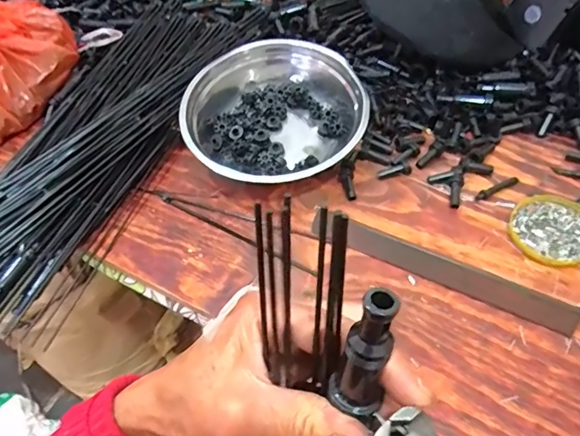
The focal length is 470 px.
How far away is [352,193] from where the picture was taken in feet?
1.793

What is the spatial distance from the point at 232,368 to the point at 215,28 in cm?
64.8

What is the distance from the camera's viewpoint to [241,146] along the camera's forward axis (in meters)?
0.592

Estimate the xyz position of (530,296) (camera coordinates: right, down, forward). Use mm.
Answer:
(225, 74, 441)

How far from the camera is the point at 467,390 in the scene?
40.5 centimetres

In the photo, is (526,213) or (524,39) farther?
(524,39)

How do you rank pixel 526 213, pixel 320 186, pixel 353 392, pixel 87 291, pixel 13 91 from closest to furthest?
pixel 353 392, pixel 526 213, pixel 320 186, pixel 13 91, pixel 87 291

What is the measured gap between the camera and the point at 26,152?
2.026 ft

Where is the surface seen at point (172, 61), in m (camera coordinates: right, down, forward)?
(-0.174, -0.230, 0.694)

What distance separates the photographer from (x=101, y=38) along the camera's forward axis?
73.5 centimetres

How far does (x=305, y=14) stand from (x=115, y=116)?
1.170 feet

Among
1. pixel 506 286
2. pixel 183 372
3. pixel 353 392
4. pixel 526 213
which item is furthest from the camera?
pixel 526 213

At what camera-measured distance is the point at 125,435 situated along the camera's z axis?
0.239 metres

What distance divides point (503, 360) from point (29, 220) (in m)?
0.508

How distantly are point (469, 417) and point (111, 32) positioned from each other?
2.319ft

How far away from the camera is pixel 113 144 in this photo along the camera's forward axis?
588 mm

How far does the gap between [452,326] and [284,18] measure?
0.560 meters

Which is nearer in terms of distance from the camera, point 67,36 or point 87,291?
point 67,36

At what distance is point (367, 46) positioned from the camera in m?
0.699

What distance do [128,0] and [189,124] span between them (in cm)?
43.6

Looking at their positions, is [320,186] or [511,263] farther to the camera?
[320,186]

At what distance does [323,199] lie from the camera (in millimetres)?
555

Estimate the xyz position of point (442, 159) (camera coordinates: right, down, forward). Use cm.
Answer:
(18.5, -7.1, 57.3)
